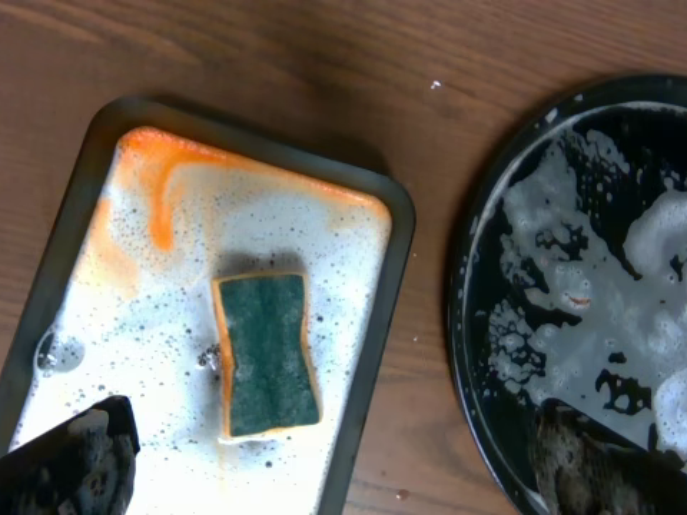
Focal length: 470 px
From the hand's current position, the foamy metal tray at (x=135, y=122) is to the left.
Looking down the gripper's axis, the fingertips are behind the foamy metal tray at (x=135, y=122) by 0.206 m.
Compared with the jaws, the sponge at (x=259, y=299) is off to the left.
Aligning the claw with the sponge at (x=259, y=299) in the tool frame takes 0.041 m to the left and 0.063 m down.
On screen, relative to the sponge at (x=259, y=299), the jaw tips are lower.
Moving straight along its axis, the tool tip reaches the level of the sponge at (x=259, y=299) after 0.152 m.
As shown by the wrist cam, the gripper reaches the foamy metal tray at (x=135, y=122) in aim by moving up.
